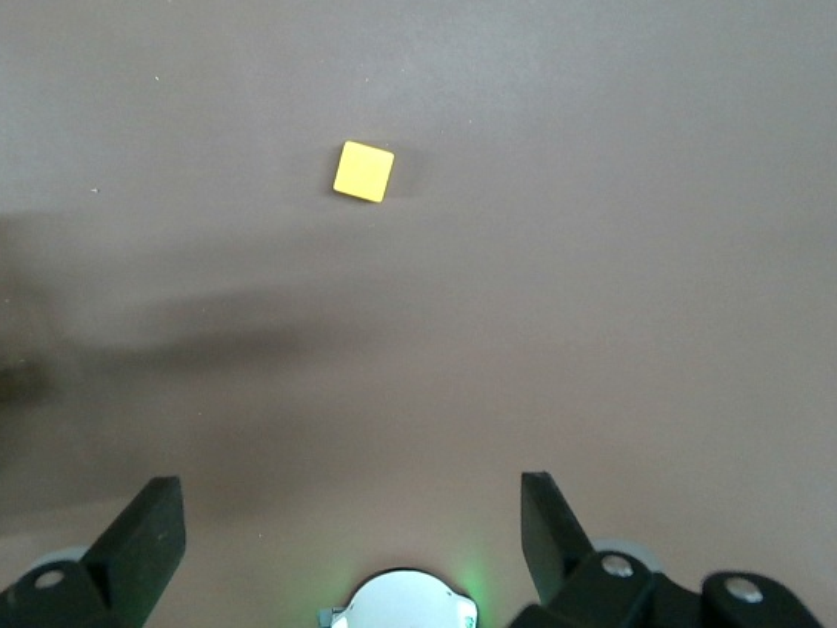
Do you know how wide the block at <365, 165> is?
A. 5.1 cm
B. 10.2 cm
A
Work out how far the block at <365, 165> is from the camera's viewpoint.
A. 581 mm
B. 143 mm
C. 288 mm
A
